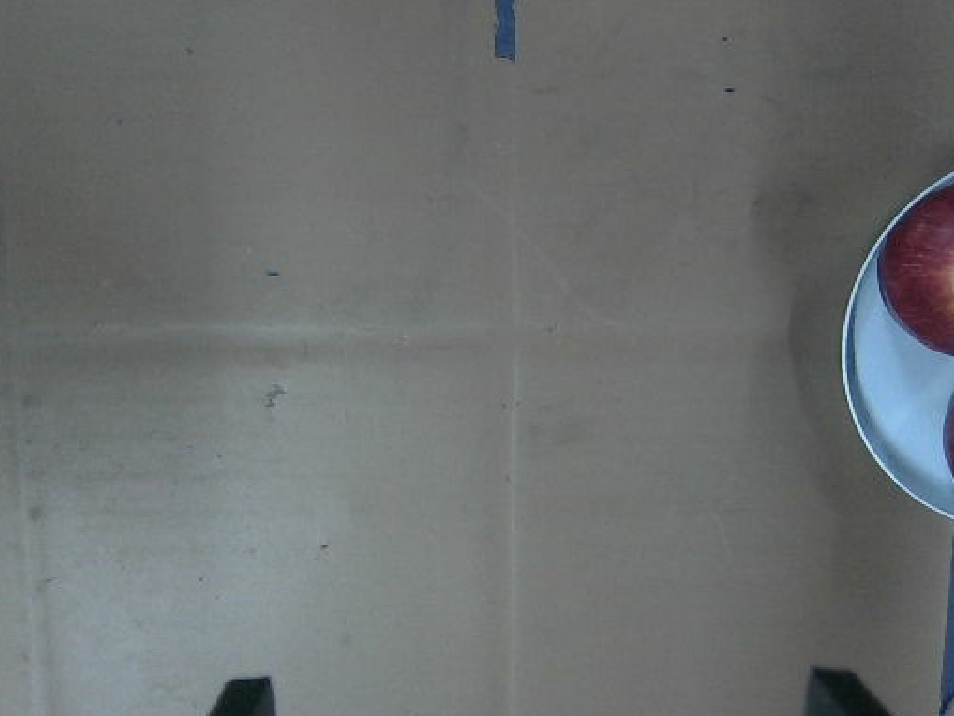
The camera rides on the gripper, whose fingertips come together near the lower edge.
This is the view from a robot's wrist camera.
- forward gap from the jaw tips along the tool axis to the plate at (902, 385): 27.4cm
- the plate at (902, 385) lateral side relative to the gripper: Right
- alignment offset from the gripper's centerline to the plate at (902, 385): Right by 19.8cm, then up by 2.9cm
